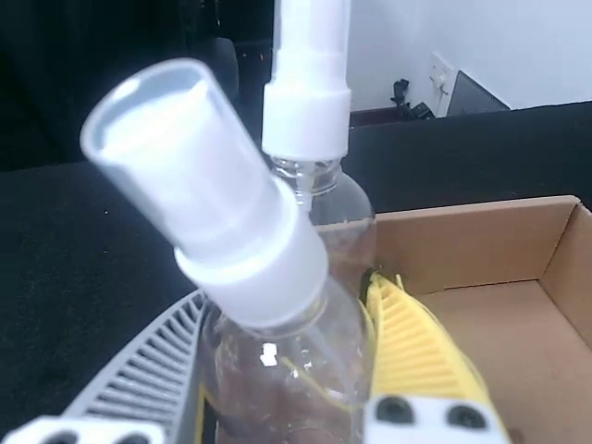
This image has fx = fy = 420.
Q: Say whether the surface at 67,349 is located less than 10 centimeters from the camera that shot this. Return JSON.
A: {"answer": false}
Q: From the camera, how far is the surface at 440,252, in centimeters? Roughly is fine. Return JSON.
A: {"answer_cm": 19}
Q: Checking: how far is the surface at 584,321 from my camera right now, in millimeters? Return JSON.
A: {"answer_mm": 188}
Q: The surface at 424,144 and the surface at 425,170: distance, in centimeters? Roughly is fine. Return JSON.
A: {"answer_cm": 4}
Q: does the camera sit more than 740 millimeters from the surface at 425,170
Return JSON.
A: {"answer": false}
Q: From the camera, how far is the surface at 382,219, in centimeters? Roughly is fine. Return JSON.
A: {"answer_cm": 17}
